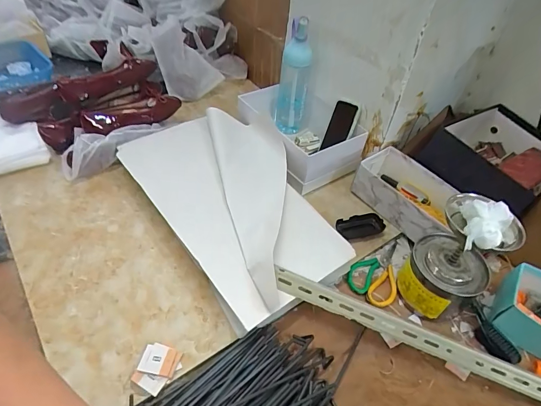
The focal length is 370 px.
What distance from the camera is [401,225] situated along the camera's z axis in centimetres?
82.0

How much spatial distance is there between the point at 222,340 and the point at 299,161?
16.60 inches

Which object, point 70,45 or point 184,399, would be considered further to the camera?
point 70,45

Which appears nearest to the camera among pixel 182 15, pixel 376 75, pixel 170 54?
pixel 376 75

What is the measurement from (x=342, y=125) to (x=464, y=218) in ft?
1.44

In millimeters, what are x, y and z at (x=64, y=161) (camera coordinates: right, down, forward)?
(-479, -98, 853)

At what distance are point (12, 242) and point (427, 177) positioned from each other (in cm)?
92.0

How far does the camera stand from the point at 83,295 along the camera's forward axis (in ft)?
2.20

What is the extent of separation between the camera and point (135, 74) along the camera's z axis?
0.96 meters

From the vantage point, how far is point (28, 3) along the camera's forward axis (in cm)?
135.9

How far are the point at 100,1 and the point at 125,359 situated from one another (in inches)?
47.57

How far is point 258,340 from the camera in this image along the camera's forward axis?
2.051 ft

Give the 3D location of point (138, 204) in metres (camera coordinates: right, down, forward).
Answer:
(-0.301, 0.004, 0.835)

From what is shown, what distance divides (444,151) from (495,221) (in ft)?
0.92

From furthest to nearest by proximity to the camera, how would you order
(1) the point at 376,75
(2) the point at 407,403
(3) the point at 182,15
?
(3) the point at 182,15 → (1) the point at 376,75 → (2) the point at 407,403

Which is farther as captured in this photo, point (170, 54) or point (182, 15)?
point (182, 15)

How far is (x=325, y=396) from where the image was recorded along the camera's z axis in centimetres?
57.5

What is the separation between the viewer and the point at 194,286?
69.6cm

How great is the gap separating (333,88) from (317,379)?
2.185 feet

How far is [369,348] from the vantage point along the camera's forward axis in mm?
666

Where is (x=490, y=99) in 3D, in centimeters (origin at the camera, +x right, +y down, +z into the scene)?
(61.9, -29.1, 103.1)

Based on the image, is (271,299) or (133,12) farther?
(133,12)

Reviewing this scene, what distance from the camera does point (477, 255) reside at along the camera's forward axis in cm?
67.1
